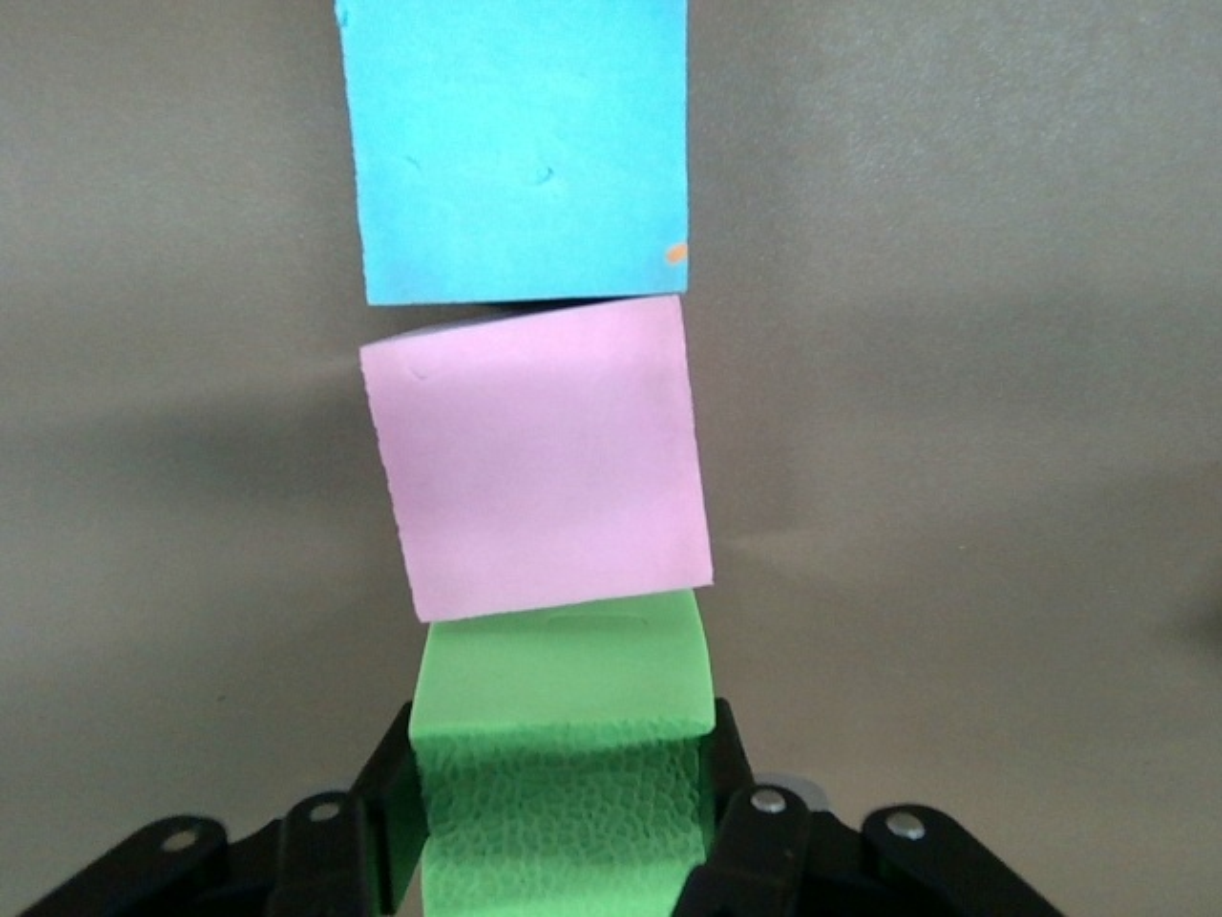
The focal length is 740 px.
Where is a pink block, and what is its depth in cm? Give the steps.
Location: (537, 434)
Opposite edges: (389, 480), (693, 439)
Size in the image = √((693 − 389)² + (480 − 439)²) = 307 px
Physical size ≈ 5.8 cm
Depth = focal length × physical size ÷ size in the image = 740 × 5.8 ÷ 307 = 14.0 cm
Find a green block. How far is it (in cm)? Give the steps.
Location: (562, 721)
Opposite edges: (420, 773), (699, 750)
Size in the image = √((699 − 420)² + (773 − 750)²) = 280 px
Physical size ≈ 5.3 cm
Depth = focal length × physical size ÷ size in the image = 740 × 5.3 ÷ 280 = 14.0 cm
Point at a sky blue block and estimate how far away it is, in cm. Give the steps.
Location: (520, 125)
Opposite edges: (355, 152), (684, 149)
Size in the image = √((684 − 355)² + (152 − 149)²) = 329 px
Physical size ≈ 5.7 cm
Depth = focal length × physical size ÷ size in the image = 740 × 5.7 ÷ 329 = 12.8 cm
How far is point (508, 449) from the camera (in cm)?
13.9
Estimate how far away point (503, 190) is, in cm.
12.9
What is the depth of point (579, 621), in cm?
16.5
